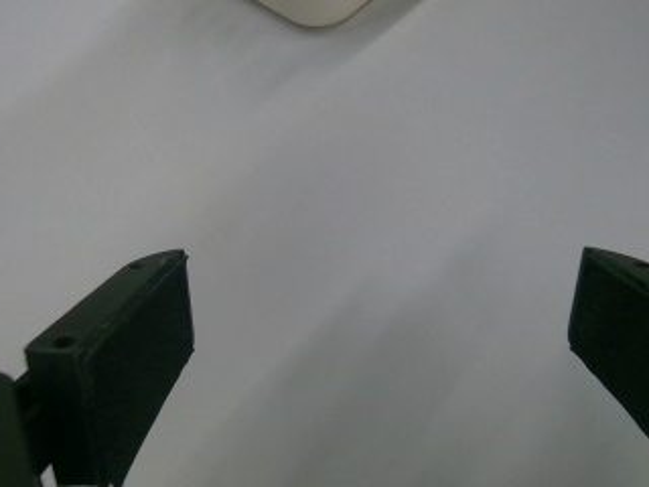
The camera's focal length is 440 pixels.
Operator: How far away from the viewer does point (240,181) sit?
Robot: roughly 17.7 centimeters
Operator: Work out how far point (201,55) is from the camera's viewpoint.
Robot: roughly 21.8 centimeters
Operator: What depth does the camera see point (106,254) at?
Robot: roughly 17.3 centimeters
